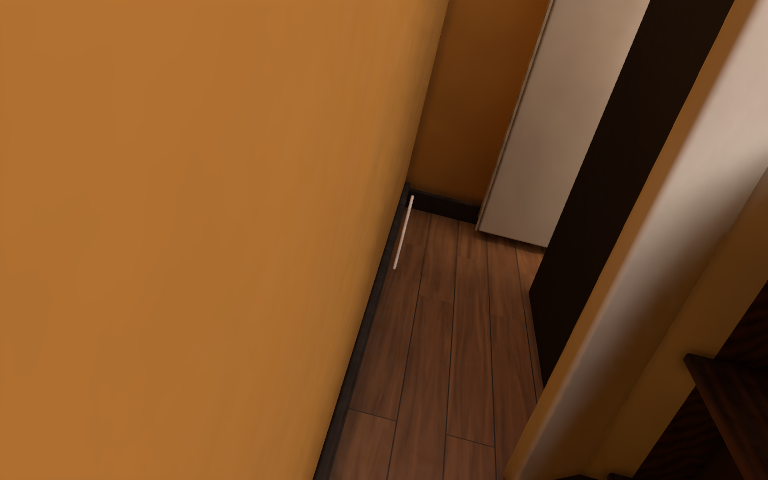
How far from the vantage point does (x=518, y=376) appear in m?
1.735

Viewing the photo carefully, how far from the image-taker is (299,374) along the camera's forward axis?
0.489 metres

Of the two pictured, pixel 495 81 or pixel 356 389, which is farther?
pixel 495 81

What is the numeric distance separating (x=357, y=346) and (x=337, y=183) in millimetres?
1157

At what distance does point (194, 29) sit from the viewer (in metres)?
0.129

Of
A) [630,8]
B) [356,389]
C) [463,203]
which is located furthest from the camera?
[463,203]

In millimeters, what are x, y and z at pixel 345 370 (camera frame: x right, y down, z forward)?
(-102, 345, 1397)

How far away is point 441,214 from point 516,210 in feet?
1.300

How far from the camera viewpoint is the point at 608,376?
120.5 cm

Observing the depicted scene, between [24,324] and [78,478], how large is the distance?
55 millimetres

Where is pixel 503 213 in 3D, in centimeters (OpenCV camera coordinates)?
(54.5, -12.1, 241.3)

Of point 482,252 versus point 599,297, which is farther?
point 482,252

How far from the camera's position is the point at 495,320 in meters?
1.977

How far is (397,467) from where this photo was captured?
52.96 inches

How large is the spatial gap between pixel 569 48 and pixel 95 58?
2.215 m

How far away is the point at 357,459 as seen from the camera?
4.402 ft

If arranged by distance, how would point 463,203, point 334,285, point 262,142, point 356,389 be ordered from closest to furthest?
point 262,142 → point 334,285 → point 356,389 → point 463,203

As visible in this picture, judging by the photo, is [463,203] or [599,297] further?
[463,203]

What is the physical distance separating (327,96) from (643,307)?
1009 millimetres

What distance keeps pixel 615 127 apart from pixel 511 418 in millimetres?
952

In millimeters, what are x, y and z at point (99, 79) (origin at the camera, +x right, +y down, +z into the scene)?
(-53, -30, 98)

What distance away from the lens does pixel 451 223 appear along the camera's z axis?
2.600 metres

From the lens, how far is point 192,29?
12.8cm
